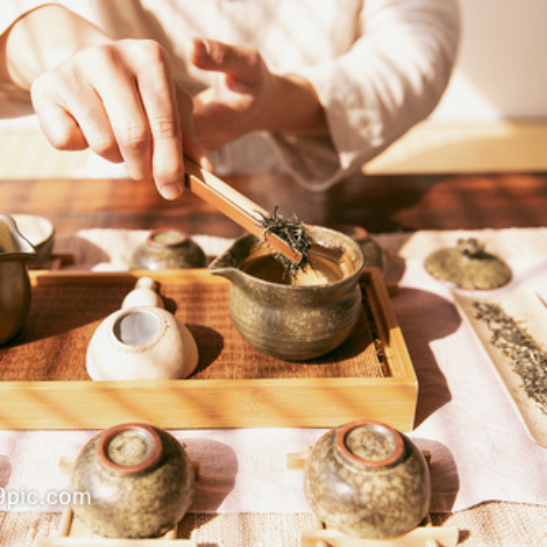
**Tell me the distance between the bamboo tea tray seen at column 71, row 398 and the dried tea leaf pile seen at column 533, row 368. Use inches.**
12.3 inches

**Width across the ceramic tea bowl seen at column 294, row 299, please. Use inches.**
3.3 inches

